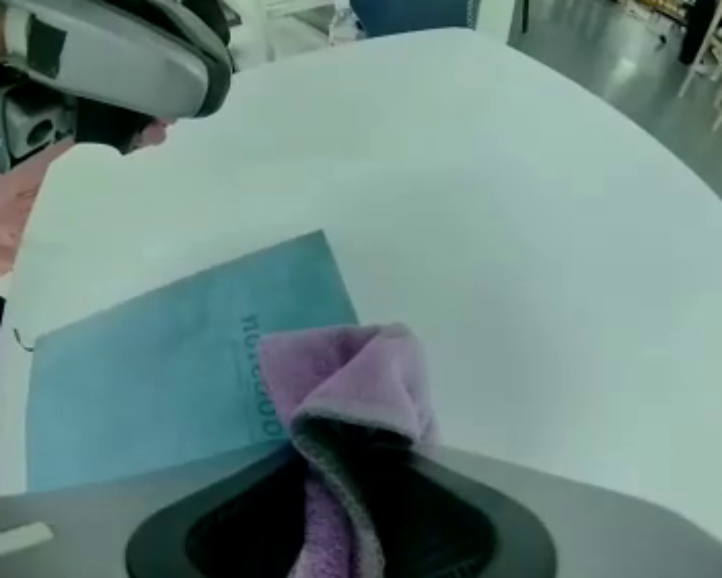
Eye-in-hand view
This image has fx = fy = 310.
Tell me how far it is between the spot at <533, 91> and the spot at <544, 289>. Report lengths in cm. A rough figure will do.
25 cm
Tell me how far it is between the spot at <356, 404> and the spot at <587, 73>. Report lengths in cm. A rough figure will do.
210 cm
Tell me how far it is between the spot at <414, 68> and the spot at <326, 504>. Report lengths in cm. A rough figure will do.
39 cm
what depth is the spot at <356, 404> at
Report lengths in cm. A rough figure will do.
9 cm
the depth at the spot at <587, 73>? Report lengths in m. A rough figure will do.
1.28 m
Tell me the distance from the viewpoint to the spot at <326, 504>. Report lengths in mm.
85 mm
